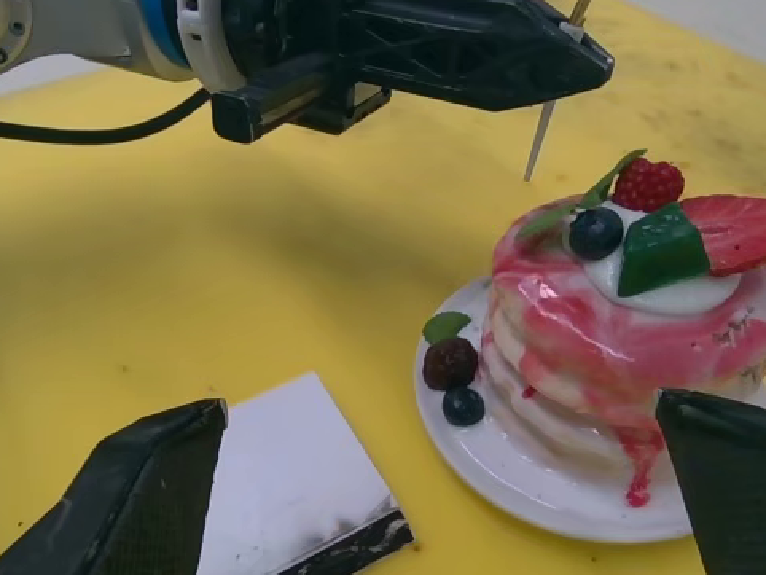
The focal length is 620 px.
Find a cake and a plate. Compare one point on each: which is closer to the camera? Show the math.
Cake: at (633, 292), depth ≈ 16.2 cm
Plate: at (569, 502), depth ≈ 19.1 cm
Comparison: 16.2 < 19.1
Closer to the camera: cake
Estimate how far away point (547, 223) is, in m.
0.184
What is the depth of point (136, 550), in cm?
6.7
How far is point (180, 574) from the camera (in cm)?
8.0
